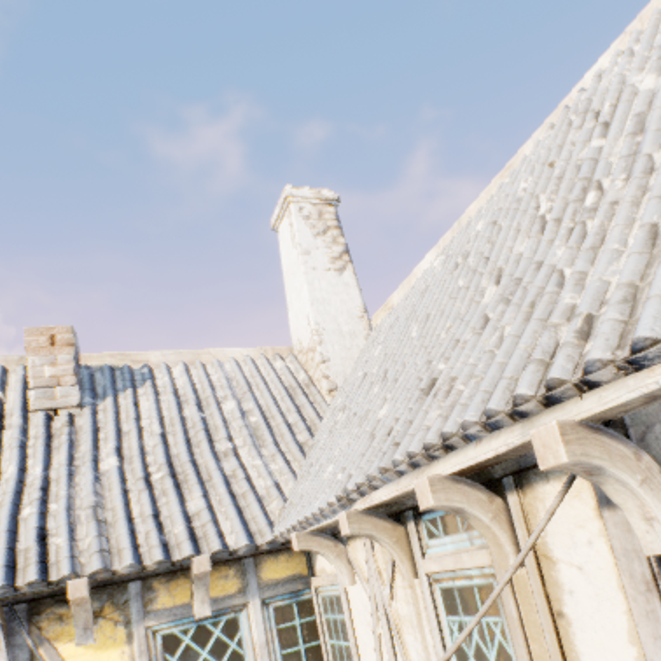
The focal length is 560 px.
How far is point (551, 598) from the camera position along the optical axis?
2507mm

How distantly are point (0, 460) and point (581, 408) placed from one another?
5.97 metres

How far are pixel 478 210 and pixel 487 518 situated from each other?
13.7ft

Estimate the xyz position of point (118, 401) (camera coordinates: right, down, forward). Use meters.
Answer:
(-2.65, 0.94, 7.26)

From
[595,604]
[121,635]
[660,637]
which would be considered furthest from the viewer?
[121,635]

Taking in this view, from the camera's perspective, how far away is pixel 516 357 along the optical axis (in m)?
2.44

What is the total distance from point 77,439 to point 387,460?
14.9 feet

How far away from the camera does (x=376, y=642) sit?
422 cm

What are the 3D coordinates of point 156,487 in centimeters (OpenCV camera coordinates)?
(-180, 166, 583)

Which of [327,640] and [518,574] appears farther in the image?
[327,640]

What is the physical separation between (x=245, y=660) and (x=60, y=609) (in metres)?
1.75

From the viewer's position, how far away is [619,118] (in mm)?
3523

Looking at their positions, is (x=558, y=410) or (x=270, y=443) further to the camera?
(x=270, y=443)

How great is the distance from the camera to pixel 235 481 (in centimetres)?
608

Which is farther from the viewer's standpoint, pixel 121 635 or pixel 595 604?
pixel 121 635

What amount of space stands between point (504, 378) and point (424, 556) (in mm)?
1803

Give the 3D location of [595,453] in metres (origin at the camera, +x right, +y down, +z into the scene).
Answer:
(0.96, 0.45, 1.91)

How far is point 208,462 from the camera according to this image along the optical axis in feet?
20.6

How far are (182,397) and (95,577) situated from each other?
10.2 ft

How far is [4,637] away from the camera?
4.27 metres

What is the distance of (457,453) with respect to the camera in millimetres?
2719

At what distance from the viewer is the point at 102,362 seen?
8003mm

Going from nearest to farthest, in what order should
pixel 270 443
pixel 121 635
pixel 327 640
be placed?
pixel 121 635 < pixel 327 640 < pixel 270 443
